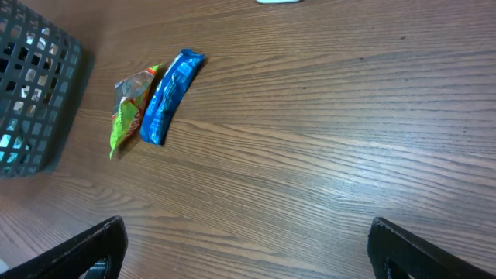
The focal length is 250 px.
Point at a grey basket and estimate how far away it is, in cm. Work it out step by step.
Position in the image: (45, 67)
Edge pixels: (45, 19), (45, 166)
Apparent span = 166 - 19 = 147 px
Physical span ≈ 33.3 cm
Distance = focal length · physical span / apparent span = 250 · 33.3 / 147 = 56.6 cm
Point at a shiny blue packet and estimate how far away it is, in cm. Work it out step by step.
Position in the image: (174, 84)
Edge pixels: (147, 141), (191, 50)
Apparent span = √((191 - 147)² + (141 - 50)²) = 101 px
Physical span ≈ 18.6 cm
Distance = focal length · physical span / apparent span = 250 · 18.6 / 101 = 46.0 cm
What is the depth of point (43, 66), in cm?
53.4
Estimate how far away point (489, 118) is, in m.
0.264
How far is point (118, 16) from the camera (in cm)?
64.2
